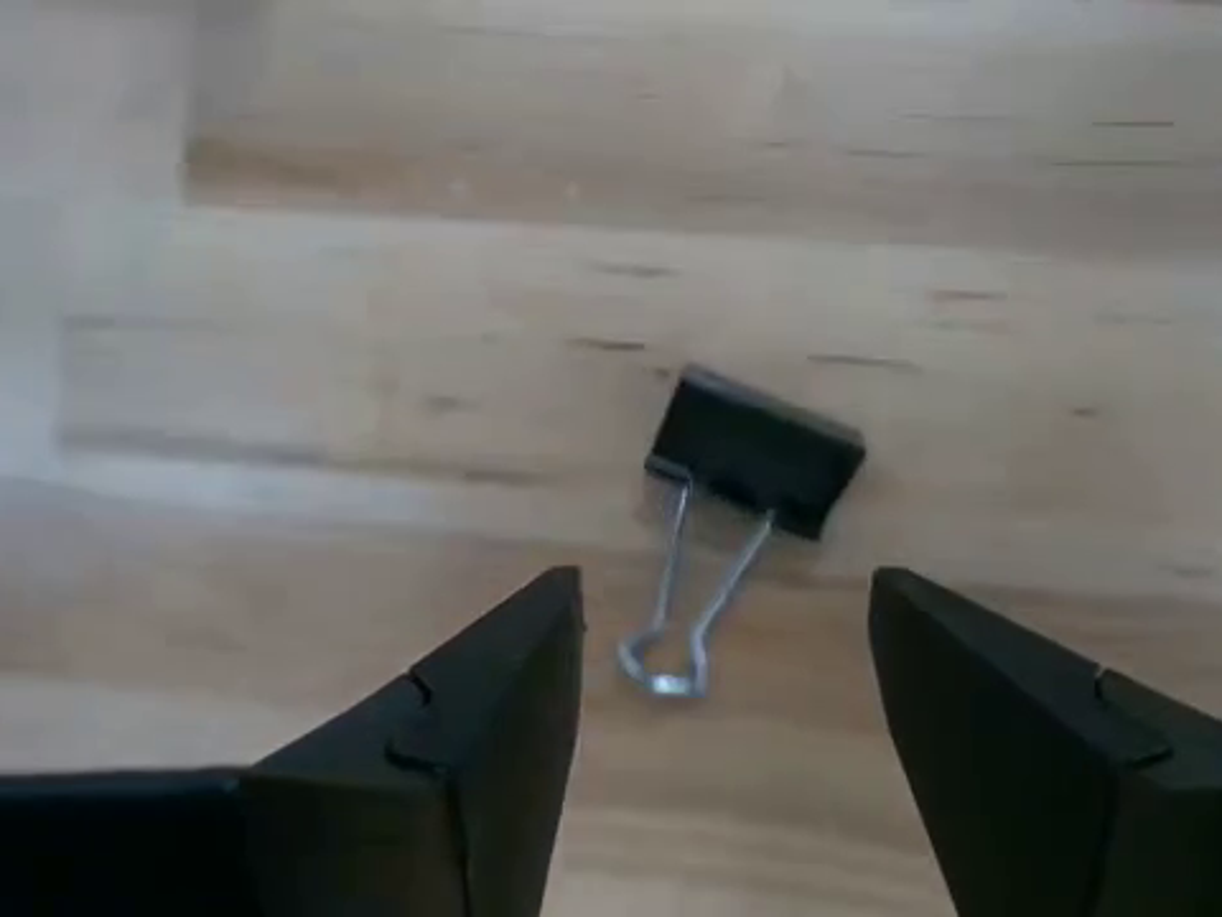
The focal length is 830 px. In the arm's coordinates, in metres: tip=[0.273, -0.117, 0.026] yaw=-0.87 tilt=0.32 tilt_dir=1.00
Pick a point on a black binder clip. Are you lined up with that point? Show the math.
Black binder clip: at (752, 454)
Spot straight below the gripper: (738, 551)
Error right in the image ≈ 0.002 m
Error up in the image ≈ 0.018 m
Image right, in the arm's axes = (cos(yaw), sin(yaw)) = (cos(-0.87), sin(-0.87)) = (0.645, -0.764)
Image up, in the arm's axes = (-sin(yaw), cos(yaw)) = (0.764, 0.645)
Move = error right · image right + error up · image up = 0.002 · (0.645, -0.764) + 0.018 · (0.764, 0.645) = (0.015, 0.010) m
Target = tip + move = (0.273, -0.117) + (0.015, 0.010) = (0.288, -0.107) m
Distance to move = √(0.015² + 0.010²) = 0.018 m
Lined up (within 0.02 m)? 0.018 < 0.02, so yes
